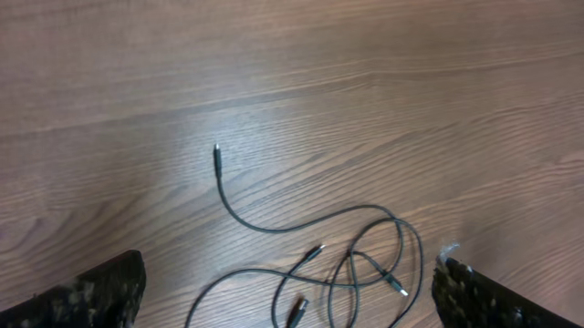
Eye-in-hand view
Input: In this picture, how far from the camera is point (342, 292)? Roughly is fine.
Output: ~16 inches.
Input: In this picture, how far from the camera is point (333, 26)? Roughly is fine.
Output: ~17 inches.
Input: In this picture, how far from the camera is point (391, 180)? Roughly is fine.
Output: ~18 inches.
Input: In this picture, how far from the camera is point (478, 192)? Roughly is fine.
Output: ~20 inches.
